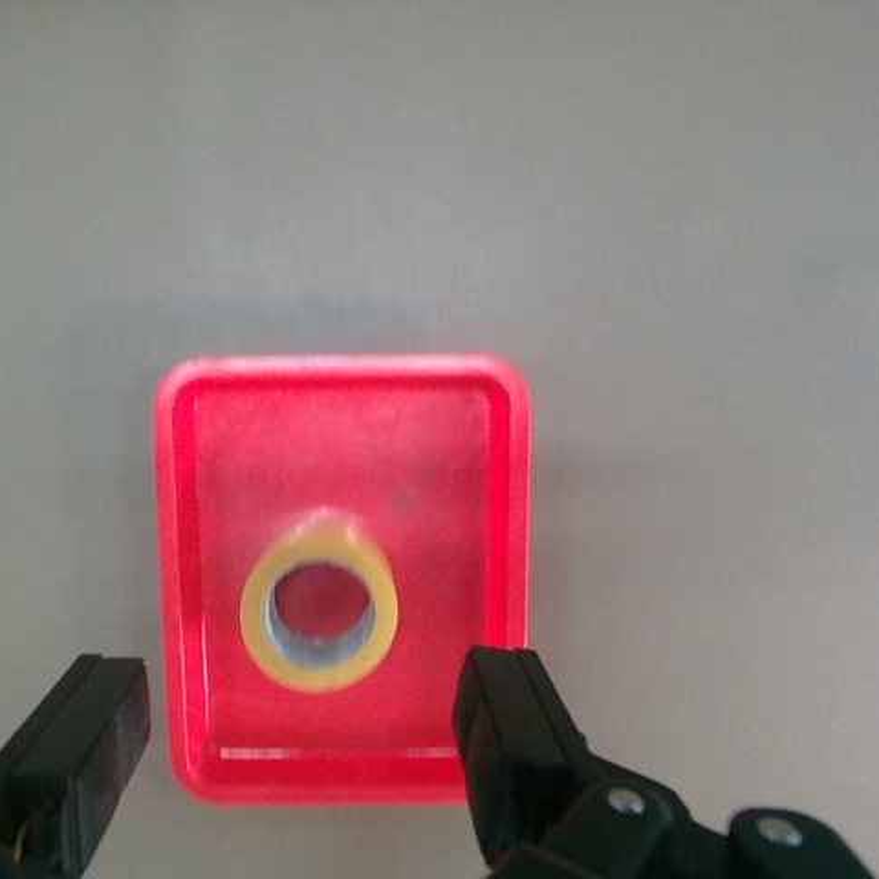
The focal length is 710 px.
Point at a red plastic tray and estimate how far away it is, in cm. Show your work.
Position in the image: (411, 447)
Endpoints: (341, 358), (341, 801)
Size in pixels = 801 - 358 = 443 px
Physical size: about 33.1 cm
Distance from the camera = focal length * physical size / size in pixels = 710 * 33.1 / 443 = 53.0 cm
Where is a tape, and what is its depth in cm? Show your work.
Position in the image: (304, 663)
Endpoints: (252, 654), (387, 564)
Size in pixels = sqrt((387 - 252)^2 + (654 - 564)^2) = 162 px
Physical size: about 11.6 cm
Distance from the camera = focal length * physical size / size in pixels = 710 * 11.6 / 162 = 50.8 cm
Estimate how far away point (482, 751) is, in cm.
15.8
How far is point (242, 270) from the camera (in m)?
0.519
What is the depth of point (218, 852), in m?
0.568
